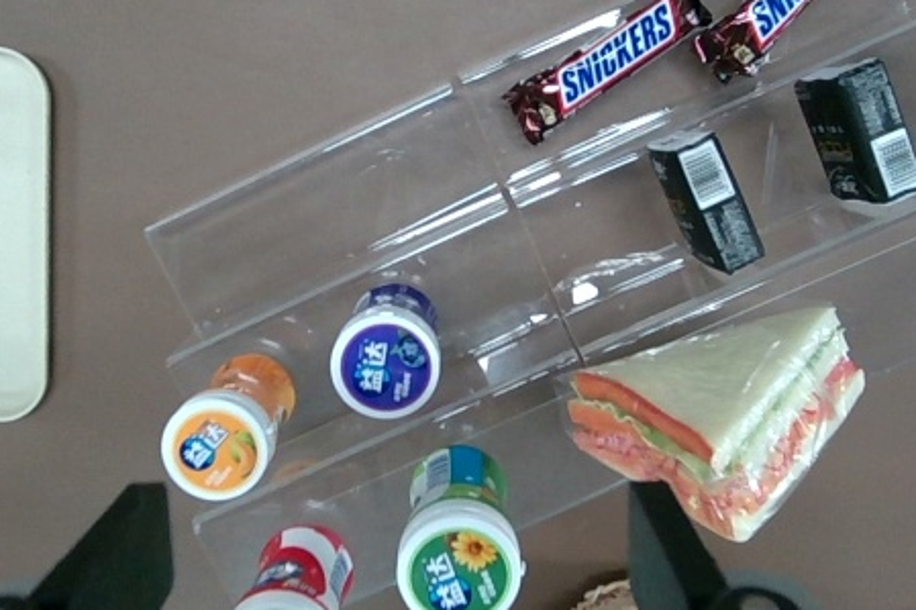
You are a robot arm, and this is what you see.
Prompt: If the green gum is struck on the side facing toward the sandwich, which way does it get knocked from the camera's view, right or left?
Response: left

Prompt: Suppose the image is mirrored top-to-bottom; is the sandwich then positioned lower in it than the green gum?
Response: yes

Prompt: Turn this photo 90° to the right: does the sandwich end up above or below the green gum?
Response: below

